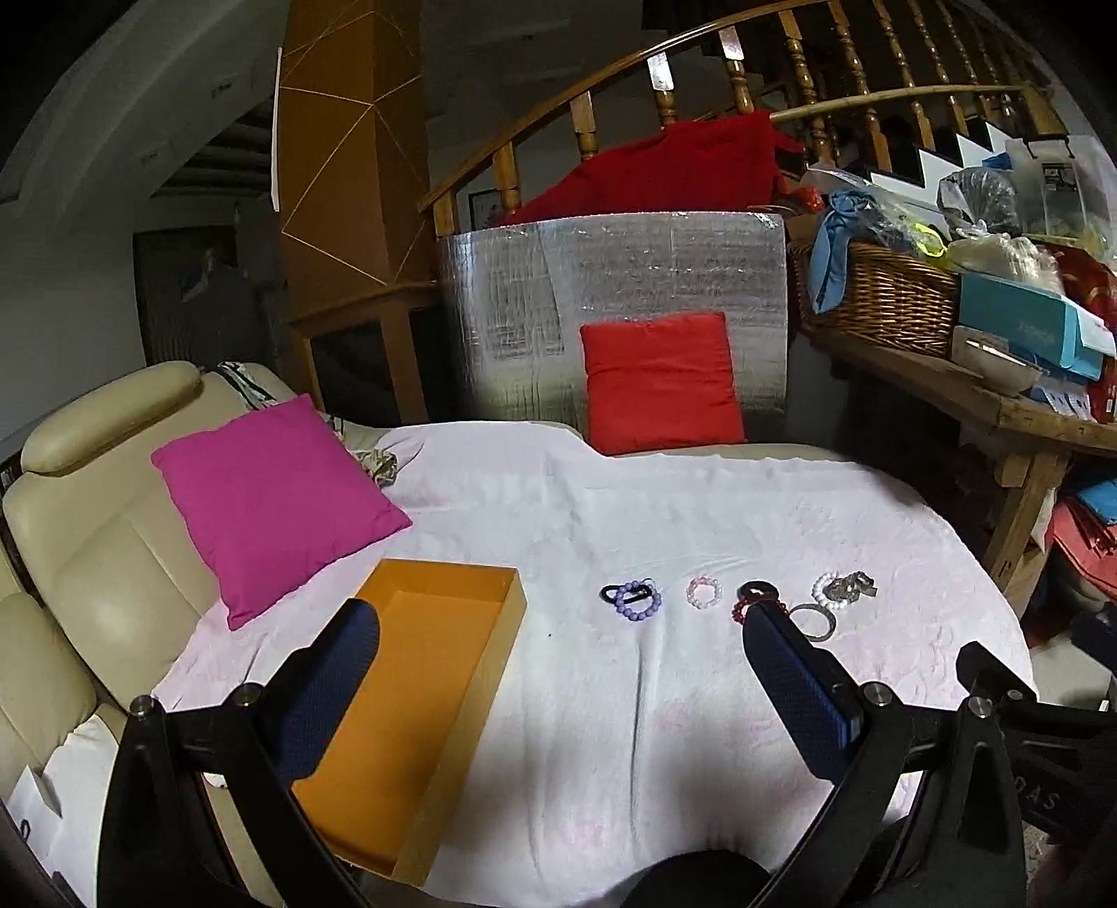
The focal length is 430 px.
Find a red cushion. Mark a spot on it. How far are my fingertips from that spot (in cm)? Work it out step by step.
Where the fingertips would meet: pixel (557, 592), depth ~ 13.1 cm
Red cushion: pixel (660, 385), depth ~ 103.1 cm
Forward = object depth - fingertip depth = 103.1 - 13.1 = 90.0 cm
Right of the fingertips ~ 25.5 cm
Down from the fingertips ~ -27.0 cm
Straight-line distance = sqrt(forward**2 + right**2 + down**2) = sqrt(90.0**2 + 25.5**2 + (-27.0)**2) = 97.4 cm
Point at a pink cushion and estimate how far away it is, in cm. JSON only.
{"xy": [276, 496], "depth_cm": 67.4}
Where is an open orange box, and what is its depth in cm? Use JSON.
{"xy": [412, 706], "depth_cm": 42.9}
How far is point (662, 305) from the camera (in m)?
1.103
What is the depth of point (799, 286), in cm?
94.2
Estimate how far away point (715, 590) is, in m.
0.499
